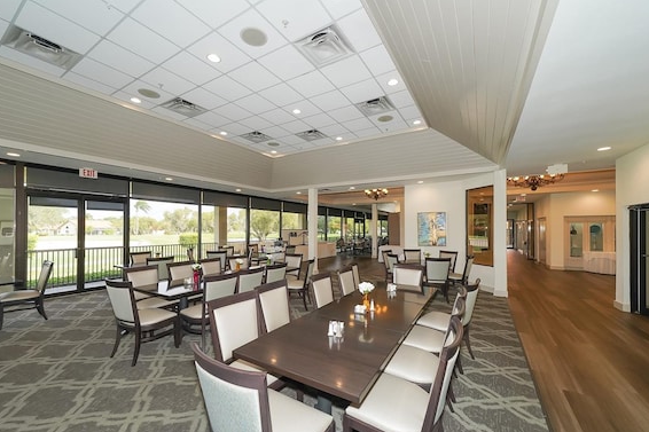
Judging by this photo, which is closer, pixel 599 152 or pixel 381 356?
pixel 381 356

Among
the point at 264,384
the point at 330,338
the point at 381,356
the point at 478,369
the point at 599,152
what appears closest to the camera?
the point at 264,384

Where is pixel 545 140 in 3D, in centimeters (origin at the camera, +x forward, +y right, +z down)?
(395, 330, -112)

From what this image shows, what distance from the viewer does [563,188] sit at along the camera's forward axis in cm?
887

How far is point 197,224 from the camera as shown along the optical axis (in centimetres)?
876

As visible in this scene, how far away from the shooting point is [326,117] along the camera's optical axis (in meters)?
4.99

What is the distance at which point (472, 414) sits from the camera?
2160mm

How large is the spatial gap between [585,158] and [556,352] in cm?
384

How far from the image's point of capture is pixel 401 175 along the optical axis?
6.92 m

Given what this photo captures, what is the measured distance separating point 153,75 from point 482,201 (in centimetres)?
757

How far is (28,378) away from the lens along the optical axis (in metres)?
2.57

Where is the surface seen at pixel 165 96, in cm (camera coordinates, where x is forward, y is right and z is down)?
(419, -255, -190)

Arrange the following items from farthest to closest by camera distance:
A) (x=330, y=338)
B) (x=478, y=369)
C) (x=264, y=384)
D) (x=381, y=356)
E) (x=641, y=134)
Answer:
(x=641, y=134) → (x=478, y=369) → (x=330, y=338) → (x=381, y=356) → (x=264, y=384)

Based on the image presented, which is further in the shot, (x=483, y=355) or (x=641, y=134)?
(x=641, y=134)

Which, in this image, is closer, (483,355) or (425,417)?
(425,417)

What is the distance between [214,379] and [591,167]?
7.99 meters

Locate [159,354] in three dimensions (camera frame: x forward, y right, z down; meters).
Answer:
(3.10, -2.03, 1.72)

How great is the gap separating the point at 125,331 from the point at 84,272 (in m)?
4.21

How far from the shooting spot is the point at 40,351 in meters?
3.16

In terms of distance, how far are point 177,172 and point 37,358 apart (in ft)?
14.9

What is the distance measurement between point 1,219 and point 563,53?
8997 mm

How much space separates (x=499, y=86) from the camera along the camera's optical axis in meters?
2.79

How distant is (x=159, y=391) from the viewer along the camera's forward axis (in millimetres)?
2397
